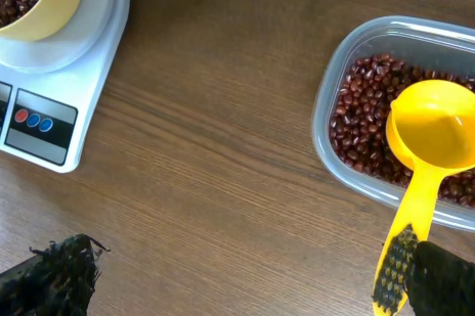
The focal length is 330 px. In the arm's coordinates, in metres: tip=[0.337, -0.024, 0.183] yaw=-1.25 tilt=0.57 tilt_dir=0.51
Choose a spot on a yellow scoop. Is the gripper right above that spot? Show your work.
Yellow scoop: pixel (440, 128)
Where the gripper would land: (282, 204)
Offset right in the image: about 0.113 m
Offset up in the image: about 0.058 m
Image right, in the arm's axes = (cos(yaw), sin(yaw)) = (cos(-1.25), sin(-1.25)) = (0.315, -0.949)
Image up, in the arm's axes = (-sin(yaw), cos(yaw)) = (0.949, 0.315)
Move = offset right * image right + offset up * image up = 0.113 * (0.315, -0.949) + 0.058 * (0.949, 0.315) = (0.091, -0.089) m
New position = tip + move = (0.337, -0.024) + (0.091, -0.089) = (0.428, -0.113) m
Length of the move = sqrt(0.091^2 + (-0.089)^2) = 0.127 m
Lined up (within 0.02 m)? 0.127 >= 0.02, so no
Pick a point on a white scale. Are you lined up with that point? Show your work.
White scale: pixel (25, 88)
Where the gripper would land: (282, 204)
Offset right in the image: about -0.238 m
Offset up in the image: about 0.104 m
Image right, in the arm's axes = (cos(yaw), sin(yaw)) = (cos(-1.25), sin(-1.25)) = (0.315, -0.949)
Image up, in the arm's axes = (-sin(yaw), cos(yaw)) = (0.949, 0.315)
Move = offset right * image right + offset up * image up = -0.238 * (0.315, -0.949) + 0.104 * (0.949, 0.315) = (0.024, 0.259) m
New position = tip + move = (0.337, -0.024) + (0.024, 0.259) = (0.361, 0.235) m
Length of the move = sqrt(0.024^2 + 0.259^2) = 0.260 m
Lined up (within 0.02 m)? 0.260 >= 0.02, so no
